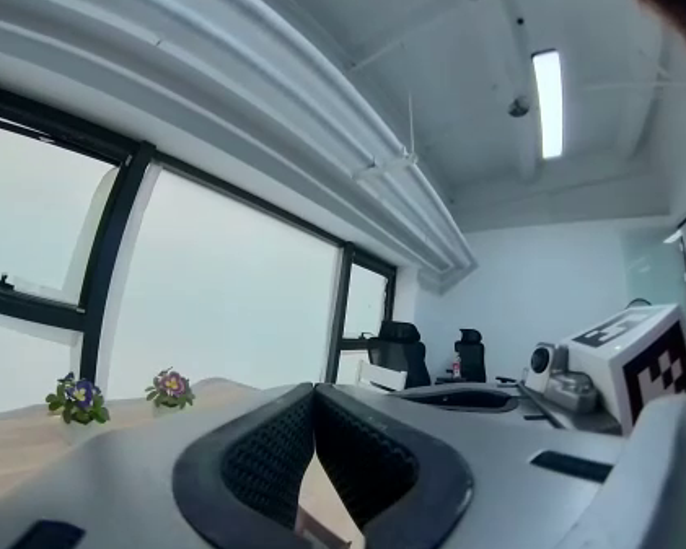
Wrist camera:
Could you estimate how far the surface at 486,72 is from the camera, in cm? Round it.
In this image, the depth of the surface at 486,72 is roughly 171 centimetres.
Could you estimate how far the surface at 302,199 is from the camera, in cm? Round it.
In this image, the depth of the surface at 302,199 is roughly 144 centimetres.
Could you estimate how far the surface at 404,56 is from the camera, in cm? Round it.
In this image, the depth of the surface at 404,56 is roughly 169 centimetres.
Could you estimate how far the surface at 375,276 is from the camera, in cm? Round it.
In this image, the depth of the surface at 375,276 is roughly 263 centimetres.
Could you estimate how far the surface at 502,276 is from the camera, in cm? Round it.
In this image, the depth of the surface at 502,276 is roughly 300 centimetres.
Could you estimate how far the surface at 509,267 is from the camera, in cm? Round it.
In this image, the depth of the surface at 509,267 is roughly 297 centimetres.
